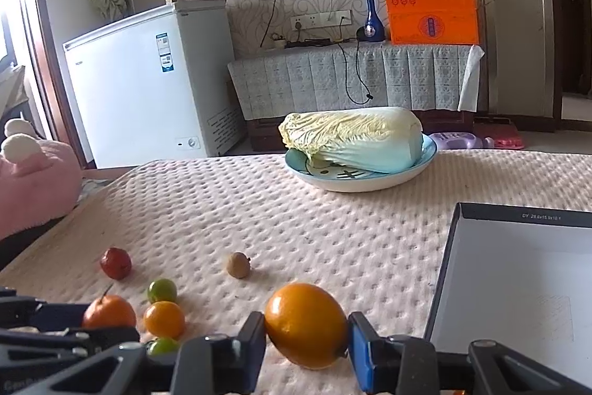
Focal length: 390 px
The pink plush toy at (16, 188) is how far from the smooth orange at (304, 321), in centimeters? Leave out the unit.
=> 52
How wide is the smooth orange at (304, 321) from the gripper's point of view, in centimeters? Leave out the unit.
=> 3
Which one is closer up, the smooth orange at (304, 321) or the pink plush toy?
=> smooth orange
